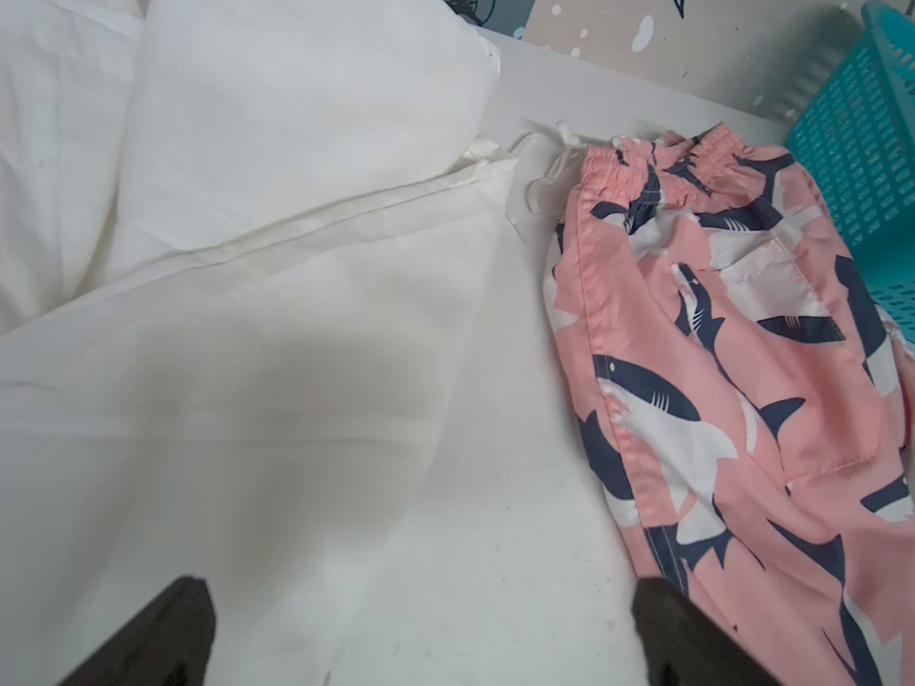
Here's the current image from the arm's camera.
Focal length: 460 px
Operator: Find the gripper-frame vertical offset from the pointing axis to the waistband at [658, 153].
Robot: Up 47 millimetres
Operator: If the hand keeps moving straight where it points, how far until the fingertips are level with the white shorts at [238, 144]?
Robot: 172 millimetres
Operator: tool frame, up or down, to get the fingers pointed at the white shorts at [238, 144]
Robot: Up
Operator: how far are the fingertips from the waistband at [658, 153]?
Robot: 346 millimetres
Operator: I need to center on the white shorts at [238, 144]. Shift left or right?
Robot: Left
